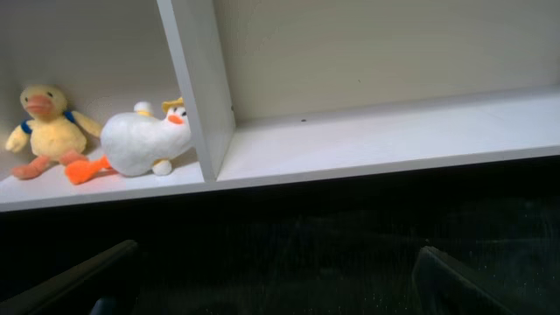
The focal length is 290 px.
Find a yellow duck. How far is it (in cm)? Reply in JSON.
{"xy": [53, 131], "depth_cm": 39.3}
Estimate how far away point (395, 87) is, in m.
0.468
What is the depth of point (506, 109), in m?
0.408
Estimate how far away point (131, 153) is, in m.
0.334
